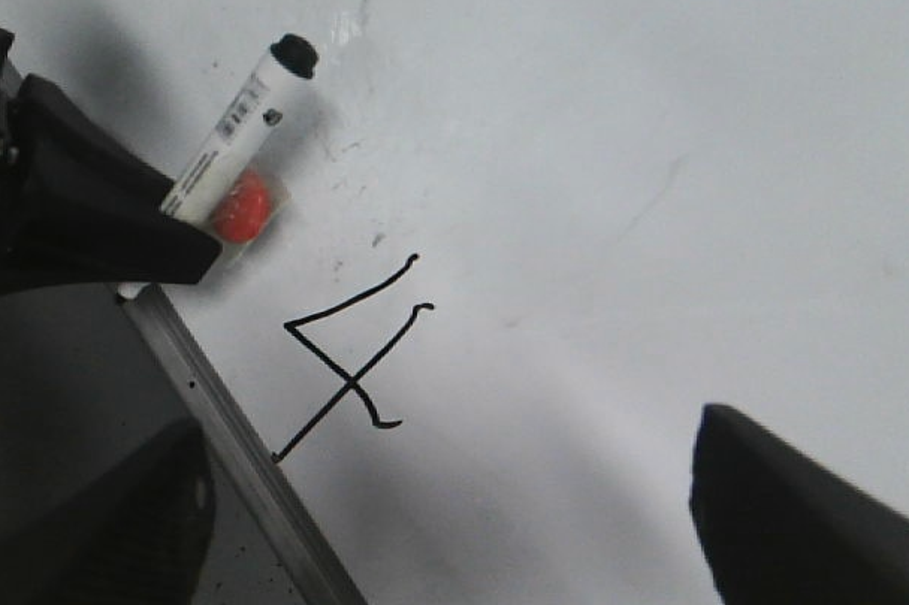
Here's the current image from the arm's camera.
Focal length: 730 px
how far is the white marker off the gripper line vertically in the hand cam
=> I'd say 1.4 inches up.
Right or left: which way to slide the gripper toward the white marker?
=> For the white marker, it's left.
